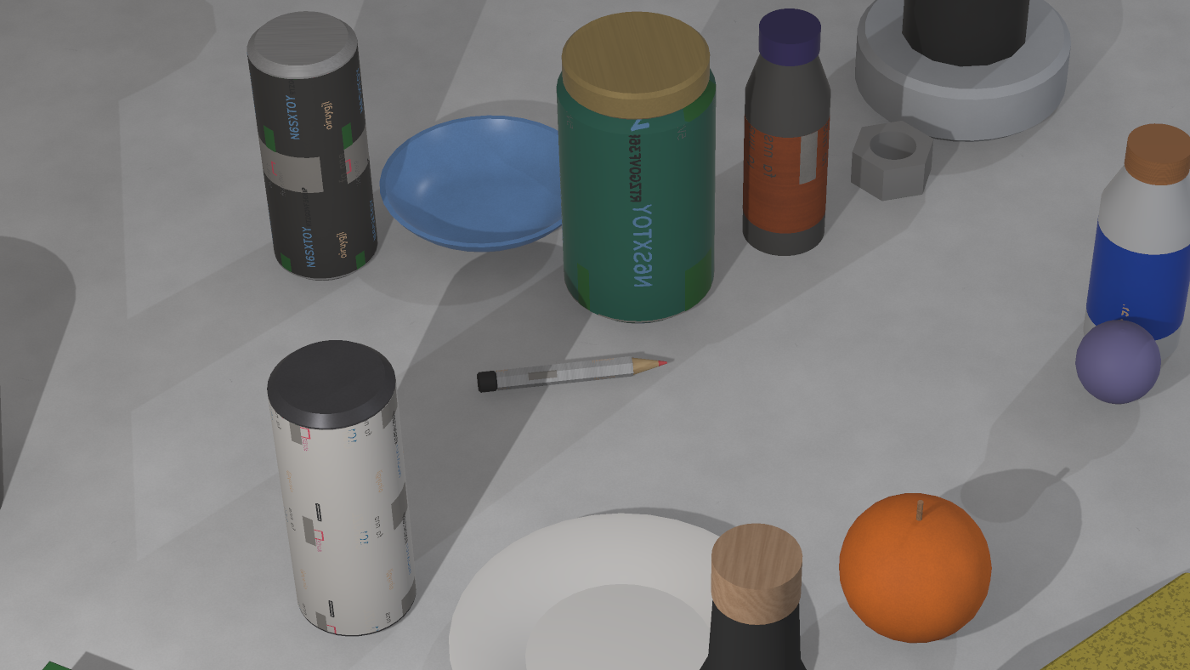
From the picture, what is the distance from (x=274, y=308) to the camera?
1.312 meters

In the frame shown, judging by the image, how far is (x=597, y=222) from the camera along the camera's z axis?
1.253 meters

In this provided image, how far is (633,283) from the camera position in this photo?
1271 millimetres

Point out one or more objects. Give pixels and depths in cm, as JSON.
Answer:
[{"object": "bottle", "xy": [786, 137], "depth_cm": 128.2}, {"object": "ball", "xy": [1118, 361], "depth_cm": 121.9}]

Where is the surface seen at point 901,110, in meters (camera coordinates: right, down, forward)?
(0.164, -0.120, 1.397)

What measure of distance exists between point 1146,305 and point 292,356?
41.8cm

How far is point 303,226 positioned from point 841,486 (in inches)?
11.84

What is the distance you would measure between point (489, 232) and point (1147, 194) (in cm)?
33.9

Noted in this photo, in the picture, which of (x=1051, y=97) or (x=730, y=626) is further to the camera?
(x=1051, y=97)

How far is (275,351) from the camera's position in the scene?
128.7 centimetres

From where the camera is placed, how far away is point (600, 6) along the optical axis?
150.2 cm

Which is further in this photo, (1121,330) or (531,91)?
(531,91)

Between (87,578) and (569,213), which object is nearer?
(87,578)

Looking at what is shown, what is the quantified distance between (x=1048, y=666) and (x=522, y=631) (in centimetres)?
22.6

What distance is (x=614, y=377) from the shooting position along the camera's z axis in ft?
4.153

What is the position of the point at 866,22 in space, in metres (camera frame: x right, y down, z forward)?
(0.148, -0.170, 1.424)

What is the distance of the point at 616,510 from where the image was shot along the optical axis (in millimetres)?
1201

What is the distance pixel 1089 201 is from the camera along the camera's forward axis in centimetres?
136.0
